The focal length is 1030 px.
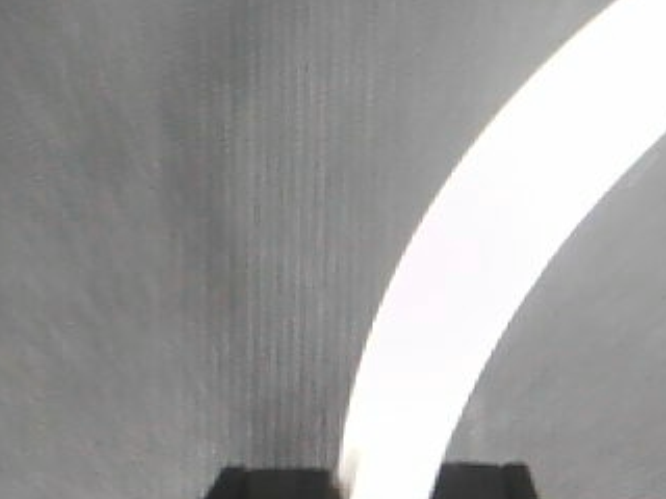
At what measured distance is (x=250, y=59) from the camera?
0.21 m

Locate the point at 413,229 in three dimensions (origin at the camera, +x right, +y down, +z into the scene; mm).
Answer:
(17, -4, 217)

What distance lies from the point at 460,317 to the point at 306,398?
0.397 ft

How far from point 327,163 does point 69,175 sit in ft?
0.18

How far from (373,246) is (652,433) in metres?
0.07

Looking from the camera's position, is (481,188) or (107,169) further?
(107,169)

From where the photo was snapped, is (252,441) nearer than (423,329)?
No

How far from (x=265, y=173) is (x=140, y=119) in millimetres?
28

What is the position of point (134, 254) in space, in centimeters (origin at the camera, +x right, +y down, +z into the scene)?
(-4.2, 0.1, 21.6)

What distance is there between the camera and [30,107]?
0.704ft

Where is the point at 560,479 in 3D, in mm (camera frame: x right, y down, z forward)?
(49, 49, 219)

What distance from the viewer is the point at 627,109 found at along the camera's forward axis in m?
0.10

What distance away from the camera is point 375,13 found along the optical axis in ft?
0.70

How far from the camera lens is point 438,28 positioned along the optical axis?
21.5cm

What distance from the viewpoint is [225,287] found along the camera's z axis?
0.22 m

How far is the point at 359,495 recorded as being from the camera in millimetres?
98

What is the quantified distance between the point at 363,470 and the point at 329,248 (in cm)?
12.0

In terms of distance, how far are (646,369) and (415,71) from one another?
80 mm

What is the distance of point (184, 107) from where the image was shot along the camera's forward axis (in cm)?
21.5

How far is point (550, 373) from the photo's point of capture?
21.8cm

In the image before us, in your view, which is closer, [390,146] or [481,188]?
[481,188]
